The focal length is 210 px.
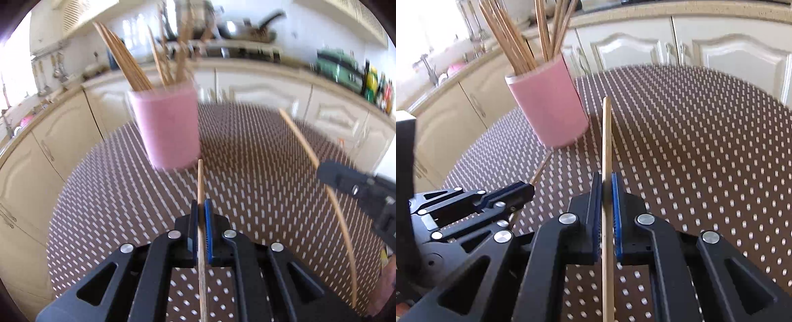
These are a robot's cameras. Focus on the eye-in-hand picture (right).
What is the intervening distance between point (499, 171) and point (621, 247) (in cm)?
26.7

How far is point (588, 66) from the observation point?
836 millimetres

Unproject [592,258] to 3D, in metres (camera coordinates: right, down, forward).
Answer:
(-0.001, 0.037, 0.074)

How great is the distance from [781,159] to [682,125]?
5.14 inches

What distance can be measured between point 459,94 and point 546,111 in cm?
84.5

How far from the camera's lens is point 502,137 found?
36.3 centimetres

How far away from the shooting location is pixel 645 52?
2.006 ft

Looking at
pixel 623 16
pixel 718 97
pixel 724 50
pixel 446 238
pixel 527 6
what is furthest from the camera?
pixel 527 6

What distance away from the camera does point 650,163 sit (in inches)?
8.62

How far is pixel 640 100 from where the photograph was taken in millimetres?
301

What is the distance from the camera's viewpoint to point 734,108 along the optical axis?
22.5 centimetres

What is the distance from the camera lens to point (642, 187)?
0.662 feet

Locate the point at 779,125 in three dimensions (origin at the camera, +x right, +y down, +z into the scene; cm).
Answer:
(22.4, -3.1, 17.7)

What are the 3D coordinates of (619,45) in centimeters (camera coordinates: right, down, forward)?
(8.8, -40.5, 65.3)

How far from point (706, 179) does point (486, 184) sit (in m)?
0.289

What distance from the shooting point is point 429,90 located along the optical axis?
1.041 meters

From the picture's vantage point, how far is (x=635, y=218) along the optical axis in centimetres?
8.8

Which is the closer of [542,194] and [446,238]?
[446,238]

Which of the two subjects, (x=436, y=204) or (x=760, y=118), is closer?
(x=436, y=204)

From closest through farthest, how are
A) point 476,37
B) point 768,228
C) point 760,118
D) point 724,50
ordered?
point 768,228 < point 760,118 < point 724,50 < point 476,37

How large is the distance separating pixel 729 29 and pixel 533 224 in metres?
0.596

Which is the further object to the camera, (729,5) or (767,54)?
(767,54)

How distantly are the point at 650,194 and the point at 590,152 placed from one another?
9.9 centimetres
